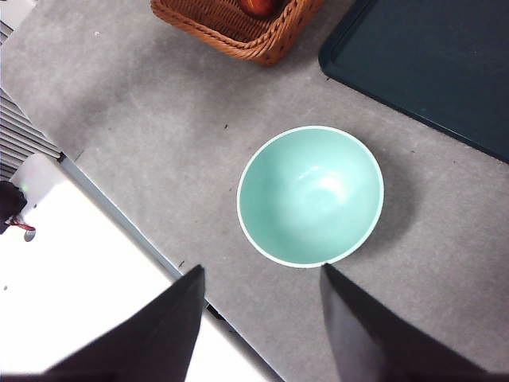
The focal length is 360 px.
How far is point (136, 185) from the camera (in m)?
0.42
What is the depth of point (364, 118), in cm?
35.0
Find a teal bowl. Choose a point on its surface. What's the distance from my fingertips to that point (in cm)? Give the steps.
Where the fingertips would meet: pixel (263, 276), depth ≈ 12.3 cm
Teal bowl: pixel (310, 191), depth ≈ 34.2 cm
Ahead = object depth - fingertip depth = 34.2 - 12.3 = 21.9 cm
Right of the fingertips ≈ 4.7 cm
Down from the fingertips ≈ -2.8 cm
Distance = √(ahead² + right² + down²) = √(21.9² + 4.7² + (-2.8)²) = 22.6 cm
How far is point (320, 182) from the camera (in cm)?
34.0
